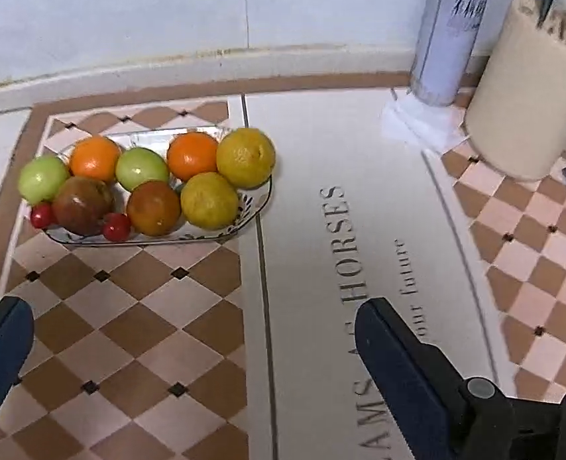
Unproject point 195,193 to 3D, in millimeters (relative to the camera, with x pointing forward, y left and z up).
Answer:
(385, 83, 35)

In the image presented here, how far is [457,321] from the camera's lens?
39.2 centimetres

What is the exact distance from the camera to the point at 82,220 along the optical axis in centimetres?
36.9

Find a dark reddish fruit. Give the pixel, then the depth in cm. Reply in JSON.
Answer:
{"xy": [82, 205], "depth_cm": 36.6}

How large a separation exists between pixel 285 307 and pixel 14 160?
0.413 m

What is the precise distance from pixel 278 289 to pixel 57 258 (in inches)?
9.47

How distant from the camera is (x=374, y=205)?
462 mm

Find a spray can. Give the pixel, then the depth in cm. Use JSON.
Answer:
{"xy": [450, 20], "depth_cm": 44.8}

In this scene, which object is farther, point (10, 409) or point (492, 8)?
point (492, 8)

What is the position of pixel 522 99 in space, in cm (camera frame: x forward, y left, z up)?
(41.6, -29.8, 14.2)

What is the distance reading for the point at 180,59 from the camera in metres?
0.529

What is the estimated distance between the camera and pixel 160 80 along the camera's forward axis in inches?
21.47

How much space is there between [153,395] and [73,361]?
86mm

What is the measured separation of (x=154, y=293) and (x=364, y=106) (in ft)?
1.241

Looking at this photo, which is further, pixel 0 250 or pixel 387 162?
pixel 387 162

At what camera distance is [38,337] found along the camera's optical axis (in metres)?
0.349

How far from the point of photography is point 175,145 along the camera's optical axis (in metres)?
0.425

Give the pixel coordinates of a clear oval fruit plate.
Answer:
(258, 203)

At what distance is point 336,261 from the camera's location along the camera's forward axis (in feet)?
1.386

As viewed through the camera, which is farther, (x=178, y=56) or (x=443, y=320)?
(x=178, y=56)

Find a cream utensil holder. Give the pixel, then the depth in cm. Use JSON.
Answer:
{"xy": [534, 86], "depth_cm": 39.2}
